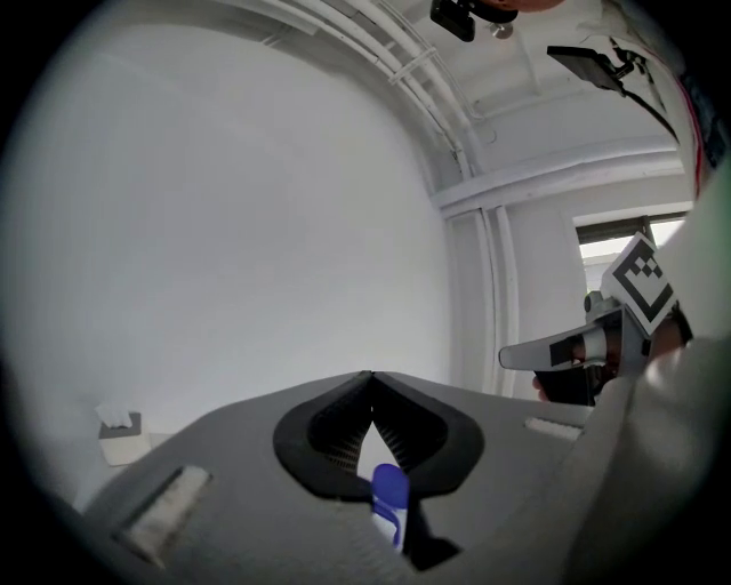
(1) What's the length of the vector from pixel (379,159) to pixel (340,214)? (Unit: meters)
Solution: roughly 0.553 m
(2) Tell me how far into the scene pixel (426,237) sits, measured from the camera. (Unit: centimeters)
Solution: I'd estimate 114.5 cm.
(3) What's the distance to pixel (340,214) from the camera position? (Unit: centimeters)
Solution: Close to 65.6 cm.
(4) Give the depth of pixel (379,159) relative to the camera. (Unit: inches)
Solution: Approximately 35.0 in.
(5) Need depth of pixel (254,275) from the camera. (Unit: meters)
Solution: Its depth is about 0.427 m.
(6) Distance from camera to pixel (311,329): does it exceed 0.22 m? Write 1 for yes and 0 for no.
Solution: 1
